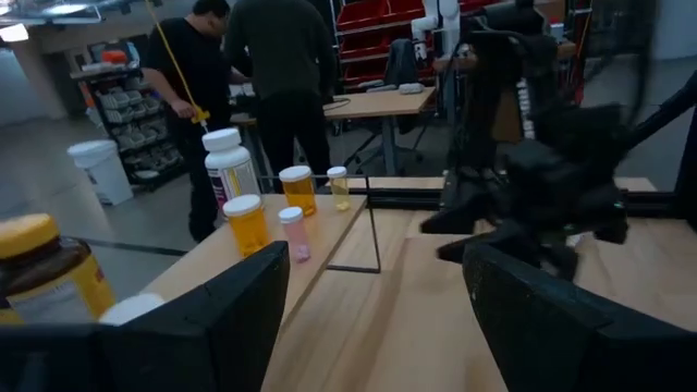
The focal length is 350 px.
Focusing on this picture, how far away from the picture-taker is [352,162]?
3.54 metres

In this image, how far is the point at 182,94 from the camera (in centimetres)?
195.3

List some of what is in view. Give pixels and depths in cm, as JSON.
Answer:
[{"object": "table", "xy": [376, 105], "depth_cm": 249.4}]

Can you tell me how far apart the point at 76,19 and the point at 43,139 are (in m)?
1.69

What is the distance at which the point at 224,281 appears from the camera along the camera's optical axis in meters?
0.08

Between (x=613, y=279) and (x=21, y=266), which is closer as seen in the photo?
(x=21, y=266)

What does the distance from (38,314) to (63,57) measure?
615.2 centimetres

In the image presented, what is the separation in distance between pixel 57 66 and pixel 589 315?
21.181ft

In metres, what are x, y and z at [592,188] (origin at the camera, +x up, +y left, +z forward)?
(0.011, -0.247, 0.356)

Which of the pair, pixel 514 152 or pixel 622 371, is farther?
pixel 514 152

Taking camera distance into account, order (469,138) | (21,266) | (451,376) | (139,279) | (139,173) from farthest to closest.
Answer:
(139,173)
(139,279)
(469,138)
(451,376)
(21,266)

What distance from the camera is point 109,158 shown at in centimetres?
334.7

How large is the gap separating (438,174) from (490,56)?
96.19 inches

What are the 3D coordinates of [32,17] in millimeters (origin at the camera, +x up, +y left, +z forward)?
(2353, 4127, 4539)

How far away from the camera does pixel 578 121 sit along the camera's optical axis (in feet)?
1.18

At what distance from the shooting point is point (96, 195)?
3500 mm

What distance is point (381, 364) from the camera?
0.45 m

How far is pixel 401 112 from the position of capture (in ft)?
7.37
